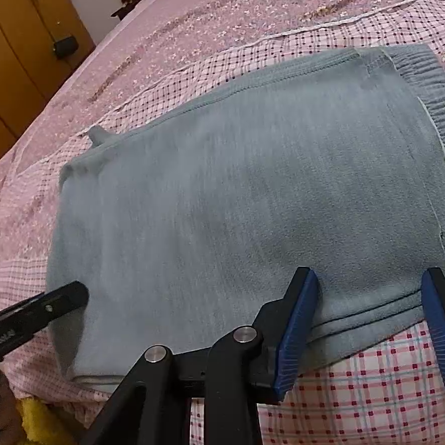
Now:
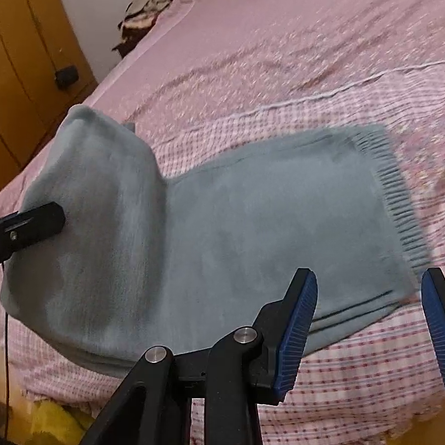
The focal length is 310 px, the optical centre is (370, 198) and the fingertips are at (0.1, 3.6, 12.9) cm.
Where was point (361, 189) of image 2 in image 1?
[406, 129]
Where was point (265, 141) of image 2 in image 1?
[268, 68]
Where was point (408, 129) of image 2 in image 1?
out of view
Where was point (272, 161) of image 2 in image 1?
[276, 92]
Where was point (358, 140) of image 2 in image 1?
[396, 63]
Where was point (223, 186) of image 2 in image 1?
[209, 130]
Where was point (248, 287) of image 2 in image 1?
[248, 275]
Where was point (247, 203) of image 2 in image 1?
[241, 152]
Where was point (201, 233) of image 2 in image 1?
[179, 198]
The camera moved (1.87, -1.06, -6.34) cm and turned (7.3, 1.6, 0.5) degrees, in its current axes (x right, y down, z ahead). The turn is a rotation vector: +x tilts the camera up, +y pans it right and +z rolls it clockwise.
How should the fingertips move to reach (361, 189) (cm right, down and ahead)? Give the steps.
In image 1: (406, 129)
Lens distortion: small
Corrected for the turn = (406, 129) rotated by (-7.3, -1.6, -0.5) degrees = (396, 169)
Disparity in x = 396 - 361 = 35 px
Pixels from centre = 396 - 370 = 26 px
Depth = (focal length * move right - pixels from centre * move ahead) / disparity = (310 * 1.87 - 26 * (-6.34)) / 35 = (579.7 - (-164.84)) / 35 = 744.54 / 35 = 21.3 cm
Right of the camera = (x - centre x) * depth / focal length = (361 - 370) * 21.3 / 310 = -0.6 cm
Down from the camera = (y - centre y) * depth / focal length = (189 - 198) * 21.3 / 310 = -0.6 cm
Offset = (right, down, depth) - fingertips = (-0.6, -0.6, 21.3) - (0.1, 3.6, 12.9) = (-0.7, -4.2, 8.4) cm
Between the fingers? no
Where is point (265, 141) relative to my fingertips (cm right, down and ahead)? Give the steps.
In image 1: (268, 68)
Lens distortion: too large to triangulate
Depth ~ 24.8 cm
Right of the camera ~ -8.8 cm
Down from the camera ~ -4.8 cm
Offset = (right, down, depth) - fingertips = (-8.8, -4.8, 24.8) - (0.1, 3.6, 12.9) = (-8.9, -8.4, 11.9) cm
Between the fingers? no
